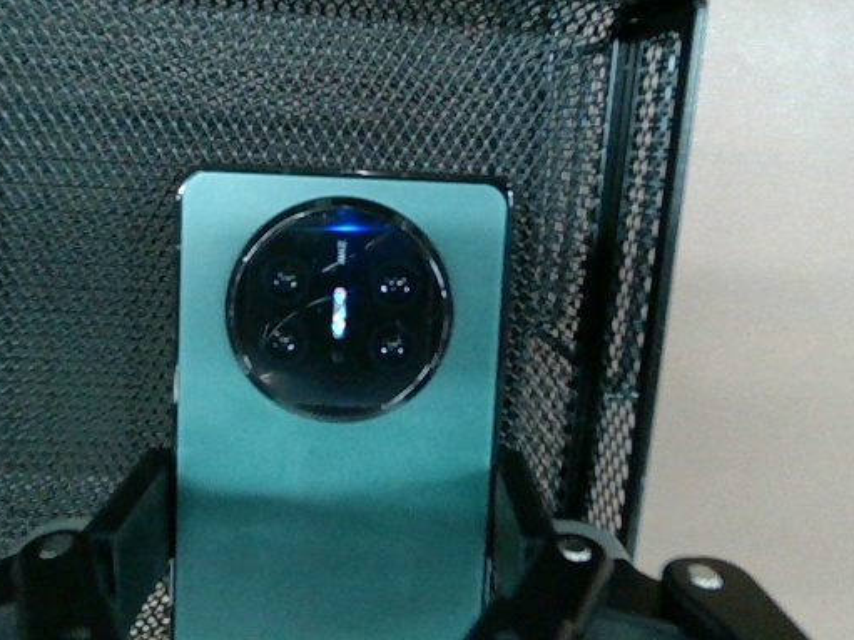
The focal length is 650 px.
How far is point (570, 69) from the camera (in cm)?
17.0
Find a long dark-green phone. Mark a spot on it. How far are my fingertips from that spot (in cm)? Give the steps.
Where the fingertips would meet: at (339, 477), depth ~ 16.4 cm
Long dark-green phone: at (340, 408), depth ~ 13.5 cm
Forward = object depth - fingertip depth = 13.5 - 16.4 = -2.9 cm
Right of the fingertips ~ 0.2 cm
Down from the fingertips ~ -2.5 cm
Straight-line distance = sqrt(forward**2 + right**2 + down**2) = sqrt((-2.9)**2 + 0.2**2 + (-2.5)**2) = 3.8 cm
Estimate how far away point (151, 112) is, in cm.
26.4
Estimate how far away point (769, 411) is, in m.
0.302
